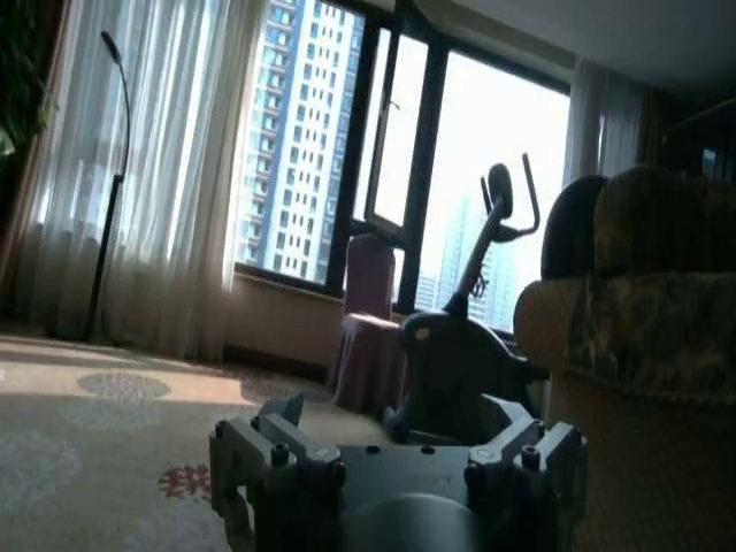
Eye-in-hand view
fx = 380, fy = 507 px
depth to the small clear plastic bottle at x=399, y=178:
not in frame
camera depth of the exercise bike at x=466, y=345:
2.04 metres
